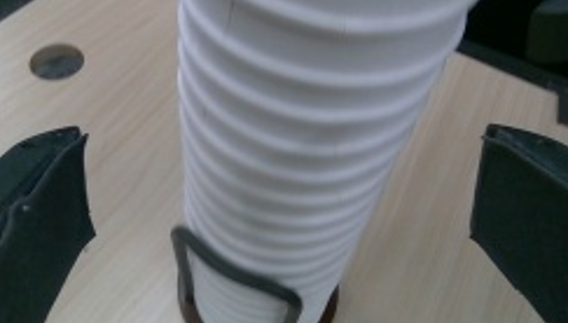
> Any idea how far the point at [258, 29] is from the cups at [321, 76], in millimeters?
20 millimeters.
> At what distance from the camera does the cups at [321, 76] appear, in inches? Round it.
5 inches.
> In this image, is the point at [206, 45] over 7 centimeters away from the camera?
Yes.
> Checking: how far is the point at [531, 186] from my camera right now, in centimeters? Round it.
7 centimeters.
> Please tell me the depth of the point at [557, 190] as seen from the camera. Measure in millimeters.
70 millimeters.
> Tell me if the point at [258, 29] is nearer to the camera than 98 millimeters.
No.
